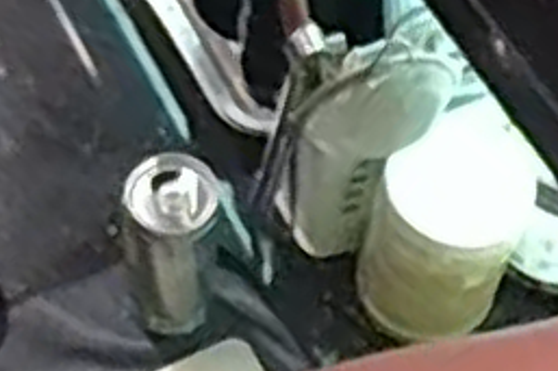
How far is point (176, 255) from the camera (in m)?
0.788
